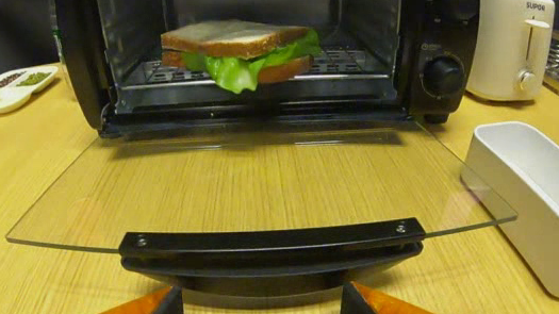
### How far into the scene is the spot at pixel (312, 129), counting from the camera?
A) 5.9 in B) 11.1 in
B

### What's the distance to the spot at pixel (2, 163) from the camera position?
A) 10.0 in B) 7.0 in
A

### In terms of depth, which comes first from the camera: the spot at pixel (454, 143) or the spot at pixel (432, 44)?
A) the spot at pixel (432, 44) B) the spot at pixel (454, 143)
A

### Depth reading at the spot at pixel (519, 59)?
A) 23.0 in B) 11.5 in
B

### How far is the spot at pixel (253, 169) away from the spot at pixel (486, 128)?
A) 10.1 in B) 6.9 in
B

